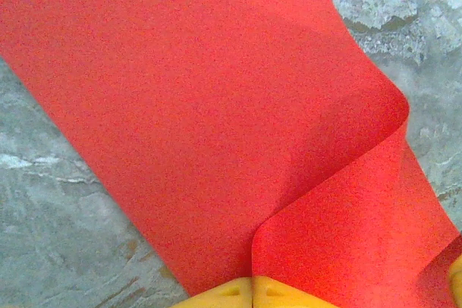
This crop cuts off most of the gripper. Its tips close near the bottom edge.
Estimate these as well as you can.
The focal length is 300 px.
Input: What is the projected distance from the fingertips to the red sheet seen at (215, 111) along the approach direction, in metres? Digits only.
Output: 0.023
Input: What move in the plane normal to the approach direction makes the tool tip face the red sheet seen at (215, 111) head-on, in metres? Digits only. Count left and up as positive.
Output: +0.011, +0.052
